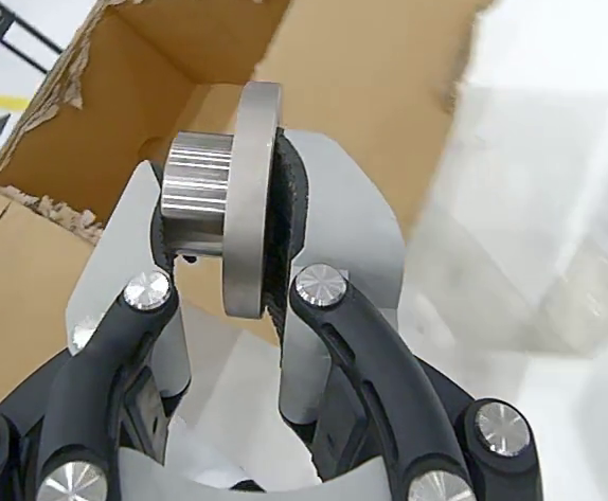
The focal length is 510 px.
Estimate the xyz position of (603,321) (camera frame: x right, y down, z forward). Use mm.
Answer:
(165, 40, 299)

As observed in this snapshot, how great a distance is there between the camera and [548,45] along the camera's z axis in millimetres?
371

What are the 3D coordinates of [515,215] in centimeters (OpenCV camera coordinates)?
(13.7, -2.3, 34.5)

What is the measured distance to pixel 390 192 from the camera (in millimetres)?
247

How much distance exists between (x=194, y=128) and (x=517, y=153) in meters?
0.359

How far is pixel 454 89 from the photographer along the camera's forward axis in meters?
0.245

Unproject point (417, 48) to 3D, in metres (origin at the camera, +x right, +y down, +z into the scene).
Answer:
(0.059, -0.108, 0.264)

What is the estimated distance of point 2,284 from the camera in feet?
1.204

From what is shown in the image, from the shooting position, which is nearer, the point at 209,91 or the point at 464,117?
the point at 464,117

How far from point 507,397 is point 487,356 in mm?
25

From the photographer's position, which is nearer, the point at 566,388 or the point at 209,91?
the point at 566,388

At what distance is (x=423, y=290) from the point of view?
36.3 centimetres

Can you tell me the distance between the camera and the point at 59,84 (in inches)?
19.17

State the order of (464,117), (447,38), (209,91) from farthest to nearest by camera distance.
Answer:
(209,91)
(464,117)
(447,38)

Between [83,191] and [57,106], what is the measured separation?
0.098m

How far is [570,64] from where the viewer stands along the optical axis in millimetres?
357

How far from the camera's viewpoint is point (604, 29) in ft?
1.152

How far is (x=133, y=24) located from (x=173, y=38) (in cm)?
5.0

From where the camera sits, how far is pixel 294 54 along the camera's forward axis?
0.292 meters

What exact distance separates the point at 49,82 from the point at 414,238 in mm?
398

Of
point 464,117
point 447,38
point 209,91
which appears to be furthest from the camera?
point 209,91

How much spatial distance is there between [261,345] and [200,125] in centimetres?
27.4
